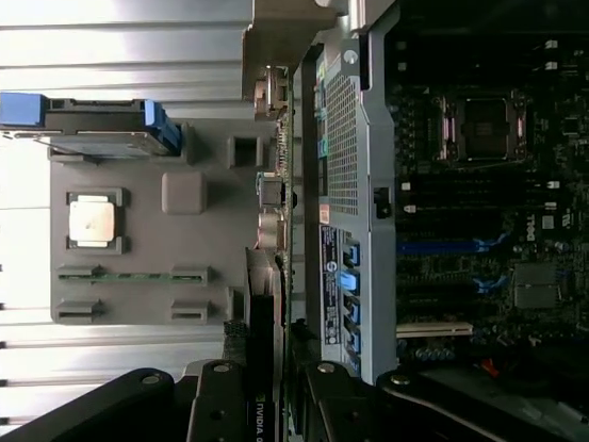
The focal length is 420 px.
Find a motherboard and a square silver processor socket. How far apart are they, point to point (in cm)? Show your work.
Motherboard: at (490, 112), depth ≈ 41.1 cm
Square silver processor socket: at (91, 213), depth ≈ 40.3 cm
Gap across the image ≈ 40.4 cm
Depth gap = 41.1 − 40.3 = 0.8 cm
Distance = √(gap across the image² + depth gap²) = √(40.4² + 0.8²) = 40.4 cm
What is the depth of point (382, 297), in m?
0.264
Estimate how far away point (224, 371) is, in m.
0.106
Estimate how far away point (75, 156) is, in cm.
37.6
